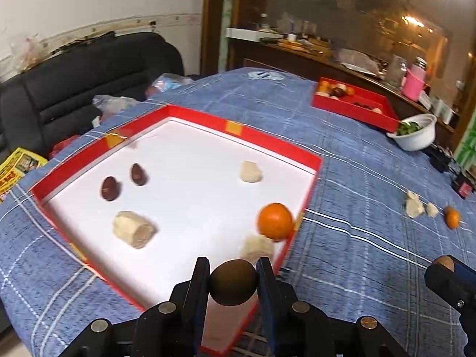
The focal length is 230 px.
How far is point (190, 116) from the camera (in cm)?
33.8
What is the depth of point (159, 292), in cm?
16.3
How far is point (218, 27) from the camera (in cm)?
109.5
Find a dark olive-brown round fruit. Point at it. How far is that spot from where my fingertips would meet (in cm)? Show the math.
Where the fingertips would meet: pixel (227, 265), depth ~ 13.1 cm
Dark olive-brown round fruit: pixel (234, 287), depth ~ 10.4 cm
Ahead = object depth - fingertip depth = 10.4 - 13.1 = -2.7 cm
Right of the fingertips ~ 0.3 cm
Down from the fingertips ~ 0.4 cm
Total distance = sqrt(ahead**2 + right**2 + down**2) = sqrt((-2.7)**2 + 0.3**2 + 0.4**2) = 2.7 cm
